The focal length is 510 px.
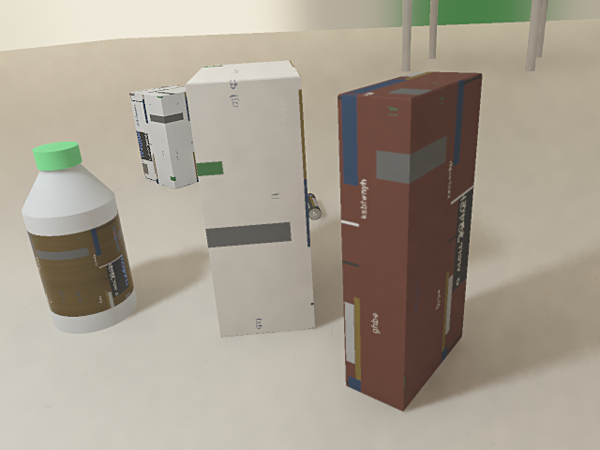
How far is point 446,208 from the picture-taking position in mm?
283

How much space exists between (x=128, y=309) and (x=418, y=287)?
0.786ft

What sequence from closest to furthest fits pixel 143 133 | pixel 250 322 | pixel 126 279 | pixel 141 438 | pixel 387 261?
pixel 387 261
pixel 141 438
pixel 250 322
pixel 126 279
pixel 143 133

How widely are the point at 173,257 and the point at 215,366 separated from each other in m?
0.182

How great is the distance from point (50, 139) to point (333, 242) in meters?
0.780

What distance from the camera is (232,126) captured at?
0.313m

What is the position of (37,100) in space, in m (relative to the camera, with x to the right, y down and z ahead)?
(-0.800, -0.379, 1.569)

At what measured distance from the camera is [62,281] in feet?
1.211

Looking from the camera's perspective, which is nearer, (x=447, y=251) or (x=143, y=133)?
(x=447, y=251)

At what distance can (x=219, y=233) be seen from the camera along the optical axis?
340 mm

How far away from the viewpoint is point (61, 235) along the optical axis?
0.355 metres

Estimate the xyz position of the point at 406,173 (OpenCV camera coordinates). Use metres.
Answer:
(0.049, -0.024, 0.239)

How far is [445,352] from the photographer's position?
1.090ft

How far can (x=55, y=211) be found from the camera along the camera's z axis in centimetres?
35.1

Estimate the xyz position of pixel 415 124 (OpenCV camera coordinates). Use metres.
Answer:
(0.052, -0.046, 0.233)

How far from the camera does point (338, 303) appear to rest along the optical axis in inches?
15.94

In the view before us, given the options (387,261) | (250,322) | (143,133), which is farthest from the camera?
(143,133)

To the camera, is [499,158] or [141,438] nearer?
[141,438]

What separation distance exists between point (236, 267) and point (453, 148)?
0.533 ft

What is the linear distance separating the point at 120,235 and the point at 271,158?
146 millimetres

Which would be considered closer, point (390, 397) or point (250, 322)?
point (390, 397)

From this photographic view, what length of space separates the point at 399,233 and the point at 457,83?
8.2 cm

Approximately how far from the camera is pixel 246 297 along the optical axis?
0.360 metres
